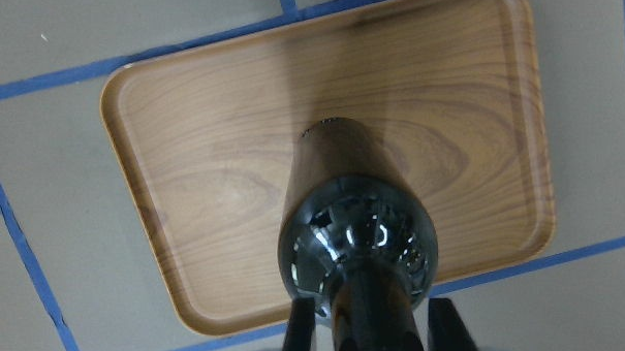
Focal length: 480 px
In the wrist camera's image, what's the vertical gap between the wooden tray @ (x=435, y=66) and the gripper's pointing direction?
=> up by 100 millimeters
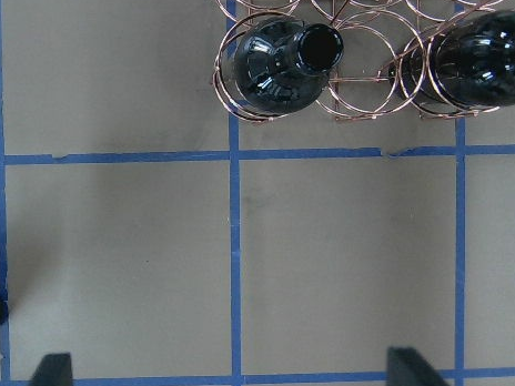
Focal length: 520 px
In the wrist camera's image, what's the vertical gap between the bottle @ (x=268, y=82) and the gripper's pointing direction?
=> up by 97 millimeters
